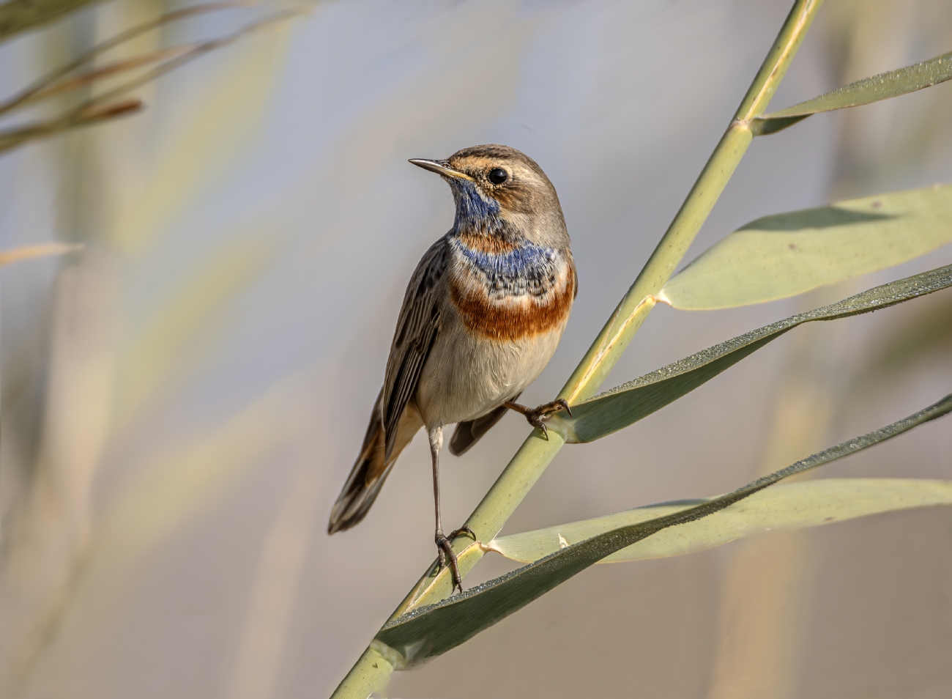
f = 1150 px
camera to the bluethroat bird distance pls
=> 316 mm.
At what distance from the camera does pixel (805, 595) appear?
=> 316 mm.
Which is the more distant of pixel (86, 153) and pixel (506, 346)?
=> Pixel (506, 346).
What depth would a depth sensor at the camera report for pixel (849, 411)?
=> 324 mm.
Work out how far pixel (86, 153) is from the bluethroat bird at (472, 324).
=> 110 mm.
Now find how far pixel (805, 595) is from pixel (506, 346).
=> 107 mm.
